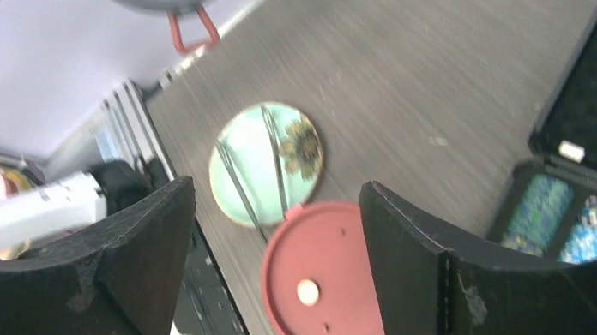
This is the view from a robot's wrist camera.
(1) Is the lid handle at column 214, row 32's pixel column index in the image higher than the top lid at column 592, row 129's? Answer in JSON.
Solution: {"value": "no"}
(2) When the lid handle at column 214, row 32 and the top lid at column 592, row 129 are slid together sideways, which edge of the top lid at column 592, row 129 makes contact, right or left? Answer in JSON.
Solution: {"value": "left"}
